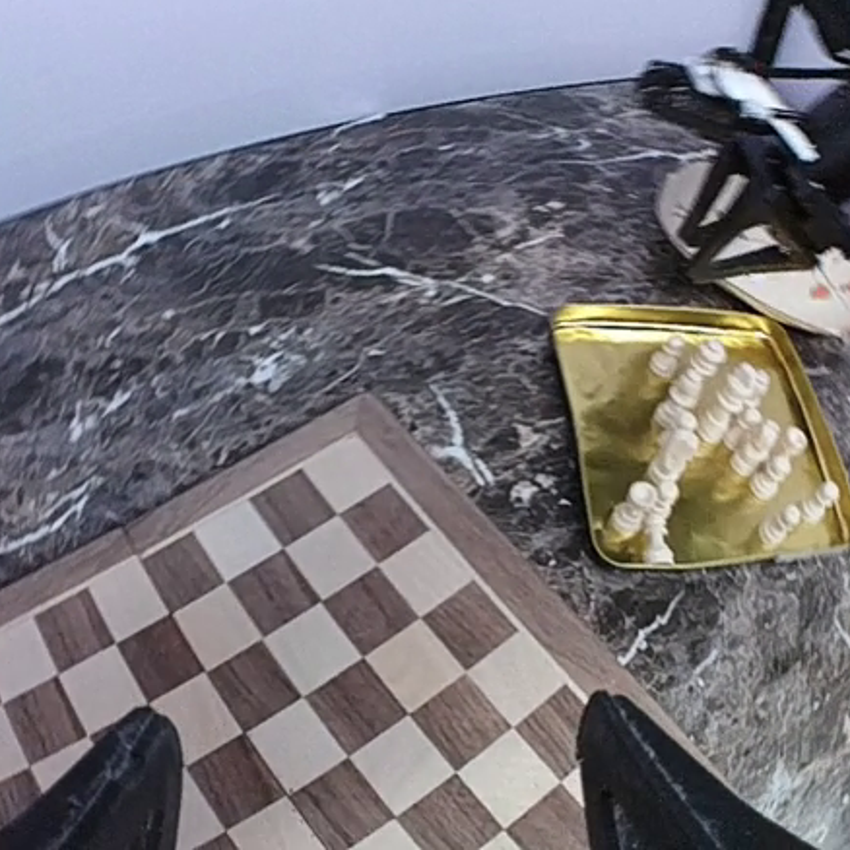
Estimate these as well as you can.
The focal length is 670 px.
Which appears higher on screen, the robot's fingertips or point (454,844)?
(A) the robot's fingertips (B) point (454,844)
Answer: A
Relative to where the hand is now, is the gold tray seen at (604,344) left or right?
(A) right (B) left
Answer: A
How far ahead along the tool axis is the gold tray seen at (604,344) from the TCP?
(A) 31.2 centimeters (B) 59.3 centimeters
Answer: A
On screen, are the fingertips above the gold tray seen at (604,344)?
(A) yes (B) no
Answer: B
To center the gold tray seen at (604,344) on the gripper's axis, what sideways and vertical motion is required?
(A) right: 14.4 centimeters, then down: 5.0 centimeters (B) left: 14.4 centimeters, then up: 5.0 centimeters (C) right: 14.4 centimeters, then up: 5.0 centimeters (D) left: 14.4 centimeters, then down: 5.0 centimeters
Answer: A
